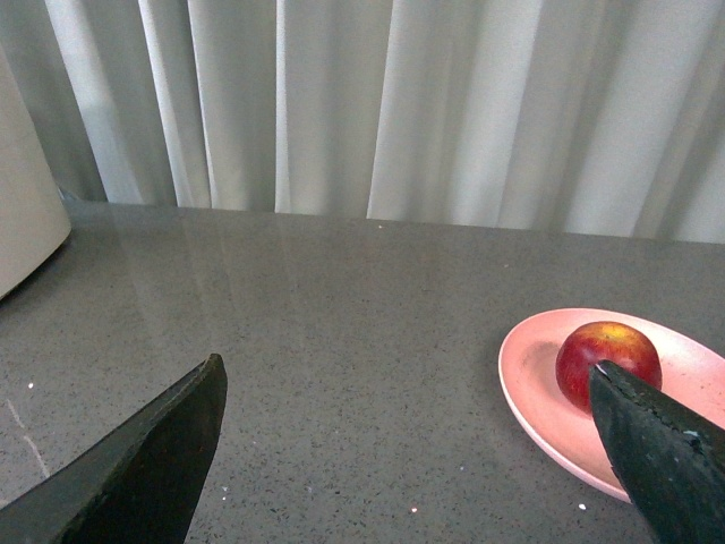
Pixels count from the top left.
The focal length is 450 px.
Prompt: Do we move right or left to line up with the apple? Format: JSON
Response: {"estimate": "right"}

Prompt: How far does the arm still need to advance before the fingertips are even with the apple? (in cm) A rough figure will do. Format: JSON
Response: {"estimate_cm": 21}

